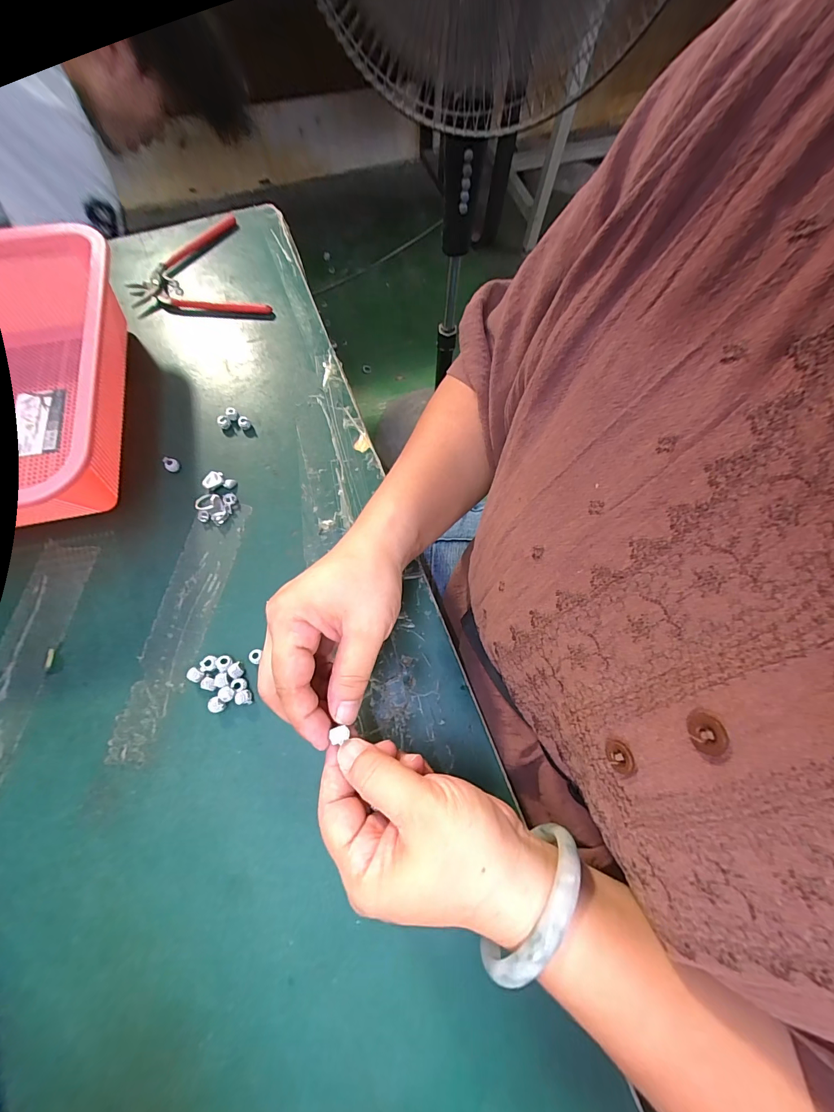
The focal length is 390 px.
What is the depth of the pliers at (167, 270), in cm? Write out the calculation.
Edge pixels: (133, 307), (272, 307)
True size across the line of sight ≈ 14.4 cm
Size in the image = 272 - 133 = 139 px
Distance from the camera = focal length · true size / size in the image = 390 · 14.4 / 139 = 40.4 cm
